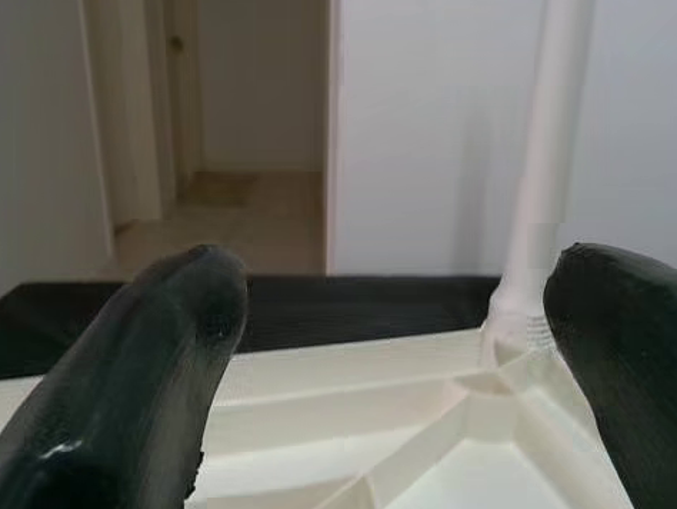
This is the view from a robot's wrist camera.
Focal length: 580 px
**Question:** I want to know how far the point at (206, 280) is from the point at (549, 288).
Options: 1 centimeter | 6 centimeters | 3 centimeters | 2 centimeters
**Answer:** 6 centimeters

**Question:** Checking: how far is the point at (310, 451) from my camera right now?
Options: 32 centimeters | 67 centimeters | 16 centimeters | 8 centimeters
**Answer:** 32 centimeters

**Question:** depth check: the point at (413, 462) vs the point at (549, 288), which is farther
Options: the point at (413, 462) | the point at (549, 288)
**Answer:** the point at (413, 462)

